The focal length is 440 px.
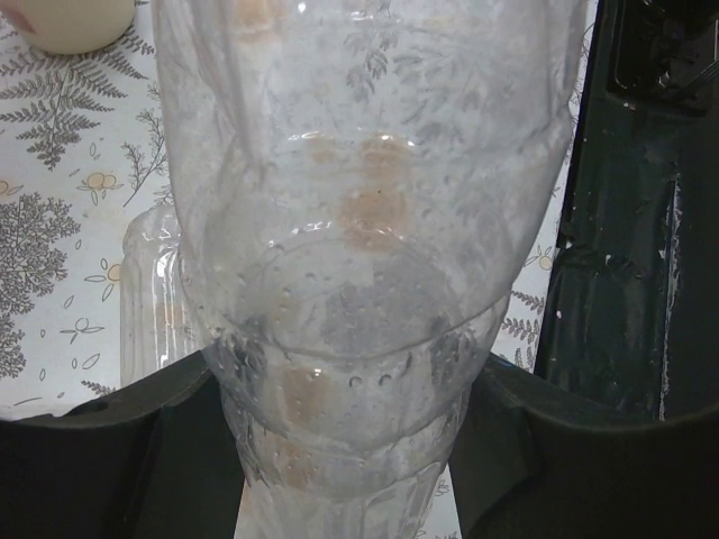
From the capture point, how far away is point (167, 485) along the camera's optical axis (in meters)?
0.07

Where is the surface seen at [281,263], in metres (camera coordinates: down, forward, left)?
(-0.002, 0.072, 0.011)

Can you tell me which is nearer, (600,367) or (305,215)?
(305,215)

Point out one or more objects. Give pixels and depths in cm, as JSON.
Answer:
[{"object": "beige bottle", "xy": [67, 23], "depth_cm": 26.0}]

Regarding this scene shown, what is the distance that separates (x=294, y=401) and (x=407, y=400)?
2.1cm

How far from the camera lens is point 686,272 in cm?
26.1

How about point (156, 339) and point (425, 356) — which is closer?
point (425, 356)

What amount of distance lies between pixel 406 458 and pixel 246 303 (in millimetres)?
49

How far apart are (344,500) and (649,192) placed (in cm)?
28.7

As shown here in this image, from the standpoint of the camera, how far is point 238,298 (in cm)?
7.7

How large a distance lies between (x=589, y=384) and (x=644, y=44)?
0.26 meters

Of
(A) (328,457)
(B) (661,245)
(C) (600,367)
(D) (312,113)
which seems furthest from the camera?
(B) (661,245)

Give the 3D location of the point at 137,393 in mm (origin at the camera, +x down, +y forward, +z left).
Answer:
(22, 82, 40)

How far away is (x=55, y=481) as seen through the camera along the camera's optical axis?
0.162 ft

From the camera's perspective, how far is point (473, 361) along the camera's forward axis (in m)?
0.09

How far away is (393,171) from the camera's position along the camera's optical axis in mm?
69

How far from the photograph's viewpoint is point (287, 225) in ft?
0.23

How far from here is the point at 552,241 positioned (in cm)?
26.2
